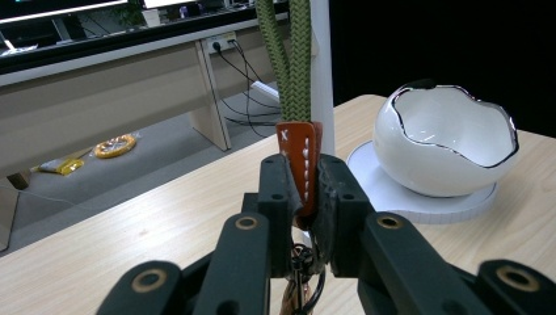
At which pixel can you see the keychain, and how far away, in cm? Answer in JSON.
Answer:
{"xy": [298, 166], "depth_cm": 10.1}

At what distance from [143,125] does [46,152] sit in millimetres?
432

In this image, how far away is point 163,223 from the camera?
348 mm

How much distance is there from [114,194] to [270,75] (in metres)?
1.19

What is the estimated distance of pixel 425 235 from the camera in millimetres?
282

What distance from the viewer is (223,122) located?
5.987 ft

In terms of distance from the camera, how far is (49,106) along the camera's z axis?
48.23 inches

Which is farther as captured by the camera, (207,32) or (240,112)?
(240,112)

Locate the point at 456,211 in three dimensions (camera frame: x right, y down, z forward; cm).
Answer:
(18.0, 5.4, 28.4)

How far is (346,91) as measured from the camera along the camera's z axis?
1153mm

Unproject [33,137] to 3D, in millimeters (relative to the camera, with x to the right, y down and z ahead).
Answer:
(-1070, -91, 1234)

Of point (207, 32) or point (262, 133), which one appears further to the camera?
point (262, 133)

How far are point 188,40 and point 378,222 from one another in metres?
1.45

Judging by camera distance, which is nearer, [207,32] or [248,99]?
[207,32]

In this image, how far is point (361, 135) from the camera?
472mm

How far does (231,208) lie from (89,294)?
0.542 ft

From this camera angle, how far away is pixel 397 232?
0.07 metres

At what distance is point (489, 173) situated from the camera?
0.25 m
